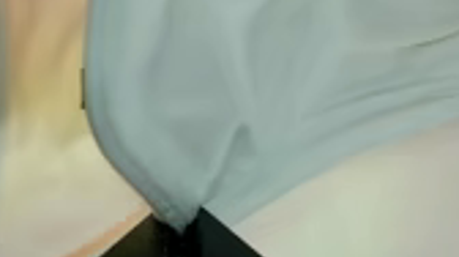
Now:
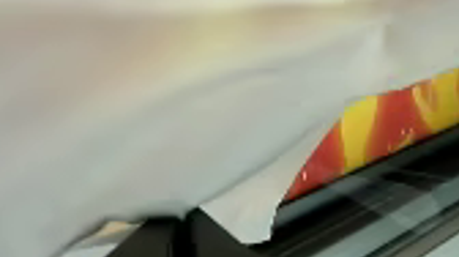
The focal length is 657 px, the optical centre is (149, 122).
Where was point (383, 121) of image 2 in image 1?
out of view
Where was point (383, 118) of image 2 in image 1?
out of view
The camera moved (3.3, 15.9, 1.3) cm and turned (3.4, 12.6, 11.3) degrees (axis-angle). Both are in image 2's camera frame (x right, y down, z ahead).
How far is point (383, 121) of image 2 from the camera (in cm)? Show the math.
Match in image 1: out of view, so can't triangulate
Estimated depth ≈ 53.2 cm
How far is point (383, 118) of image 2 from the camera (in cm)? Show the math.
Match in image 1: out of view, so can't triangulate
Estimated depth ≈ 53.1 cm
